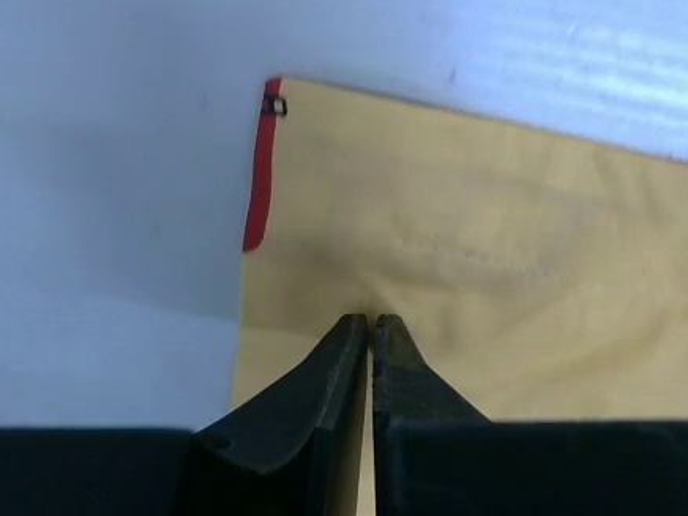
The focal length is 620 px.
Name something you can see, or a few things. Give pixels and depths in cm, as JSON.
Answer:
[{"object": "red tag", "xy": [258, 180], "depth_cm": 13.8}, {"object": "yellow placemat", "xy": [595, 251], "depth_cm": 13.3}]

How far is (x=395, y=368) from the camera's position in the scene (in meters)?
0.104

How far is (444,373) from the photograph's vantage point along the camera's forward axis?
0.151 metres

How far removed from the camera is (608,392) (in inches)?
5.80

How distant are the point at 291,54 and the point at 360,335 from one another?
0.061 metres

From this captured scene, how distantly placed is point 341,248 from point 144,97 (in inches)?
2.10

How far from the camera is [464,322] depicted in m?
0.144

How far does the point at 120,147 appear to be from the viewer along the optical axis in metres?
0.140

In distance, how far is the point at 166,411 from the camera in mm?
167

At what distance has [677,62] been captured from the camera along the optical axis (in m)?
0.119

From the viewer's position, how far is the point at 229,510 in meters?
0.049

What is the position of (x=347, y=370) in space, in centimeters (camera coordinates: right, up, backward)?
(0.1, -1.9, -10.7)

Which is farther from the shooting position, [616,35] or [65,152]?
[65,152]

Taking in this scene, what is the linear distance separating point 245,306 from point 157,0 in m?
0.069

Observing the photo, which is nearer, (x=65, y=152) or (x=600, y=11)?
(x=600, y=11)

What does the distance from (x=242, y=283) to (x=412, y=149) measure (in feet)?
0.169

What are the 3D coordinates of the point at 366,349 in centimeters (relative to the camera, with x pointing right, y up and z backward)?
(0.5, -2.1, -14.2)
